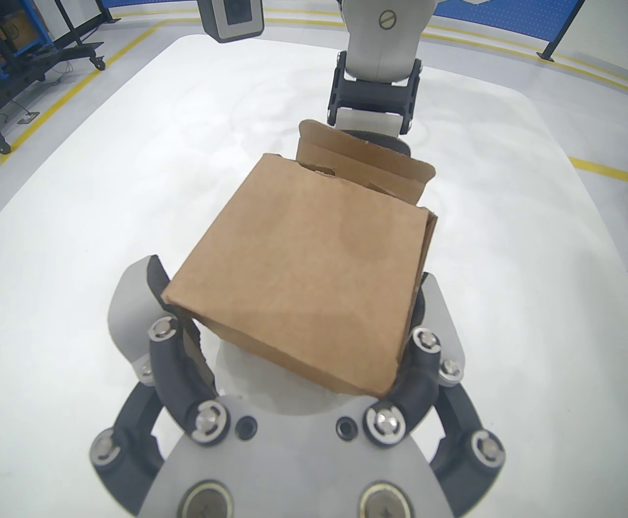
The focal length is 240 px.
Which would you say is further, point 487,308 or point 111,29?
point 111,29

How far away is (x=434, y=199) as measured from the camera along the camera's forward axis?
0.22m

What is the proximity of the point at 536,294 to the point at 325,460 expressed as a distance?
0.738 ft

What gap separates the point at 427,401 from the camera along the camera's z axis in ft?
0.22

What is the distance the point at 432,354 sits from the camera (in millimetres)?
77

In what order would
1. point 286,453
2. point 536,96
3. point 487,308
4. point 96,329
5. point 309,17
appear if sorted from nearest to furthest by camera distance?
1. point 286,453
2. point 96,329
3. point 487,308
4. point 536,96
5. point 309,17

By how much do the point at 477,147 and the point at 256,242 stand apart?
313 mm

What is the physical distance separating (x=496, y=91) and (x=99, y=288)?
1.863 feet

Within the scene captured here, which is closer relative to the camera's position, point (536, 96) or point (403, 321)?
point (403, 321)

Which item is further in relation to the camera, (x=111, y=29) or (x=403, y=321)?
(x=111, y=29)

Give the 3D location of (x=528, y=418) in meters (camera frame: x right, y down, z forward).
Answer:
(0.143, 0.098, 0.134)

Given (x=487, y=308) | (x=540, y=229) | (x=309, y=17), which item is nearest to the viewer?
(x=487, y=308)

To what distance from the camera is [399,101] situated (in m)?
0.13

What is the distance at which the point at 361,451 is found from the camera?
53mm

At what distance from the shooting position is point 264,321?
0.08 meters

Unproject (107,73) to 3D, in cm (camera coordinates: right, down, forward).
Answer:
(-142.0, -140.0, 158.0)

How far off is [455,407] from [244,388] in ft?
0.35

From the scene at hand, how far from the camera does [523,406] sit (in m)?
0.14

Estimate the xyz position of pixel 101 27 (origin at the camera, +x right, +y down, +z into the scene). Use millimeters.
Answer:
(-2111, -2510, 2159)

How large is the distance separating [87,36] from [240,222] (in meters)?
3.61

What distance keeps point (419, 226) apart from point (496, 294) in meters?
0.13

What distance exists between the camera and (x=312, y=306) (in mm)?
84

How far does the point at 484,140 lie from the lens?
0.27 m
